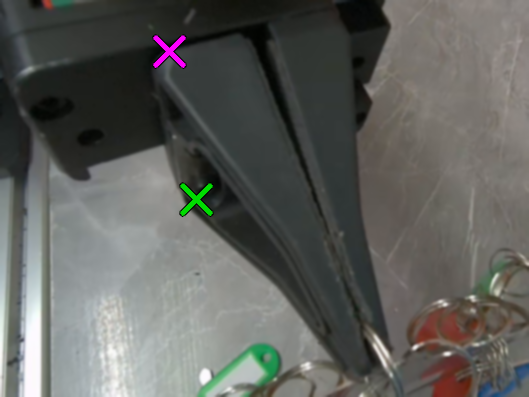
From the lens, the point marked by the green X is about 141 mm away.
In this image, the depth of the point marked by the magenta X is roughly 102 mm.
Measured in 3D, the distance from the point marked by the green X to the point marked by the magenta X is 49 mm.
